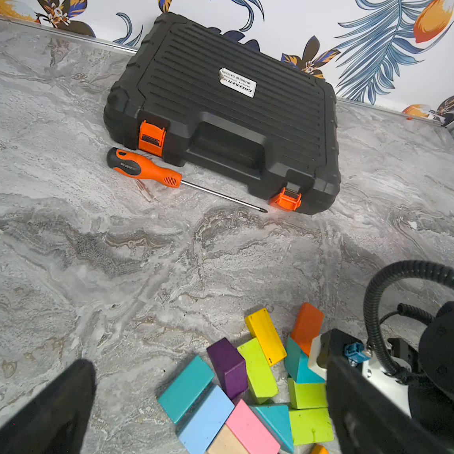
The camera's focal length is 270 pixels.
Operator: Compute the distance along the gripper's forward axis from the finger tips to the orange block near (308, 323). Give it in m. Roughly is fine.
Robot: 0.20 meters.
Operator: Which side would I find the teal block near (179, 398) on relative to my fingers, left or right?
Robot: Left.
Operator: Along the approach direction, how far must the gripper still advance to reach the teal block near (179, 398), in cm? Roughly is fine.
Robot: 11 centimeters.
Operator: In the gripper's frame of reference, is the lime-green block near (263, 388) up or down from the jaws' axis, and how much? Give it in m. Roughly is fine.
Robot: 0.21 meters down.
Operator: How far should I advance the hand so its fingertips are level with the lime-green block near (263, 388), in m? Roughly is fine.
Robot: 0.13 meters.
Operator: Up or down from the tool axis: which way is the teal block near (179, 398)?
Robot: Down.
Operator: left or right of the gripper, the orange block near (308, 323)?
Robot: Right.
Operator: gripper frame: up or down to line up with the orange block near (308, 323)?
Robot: Down.
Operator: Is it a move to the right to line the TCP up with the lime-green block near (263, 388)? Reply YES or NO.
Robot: YES.
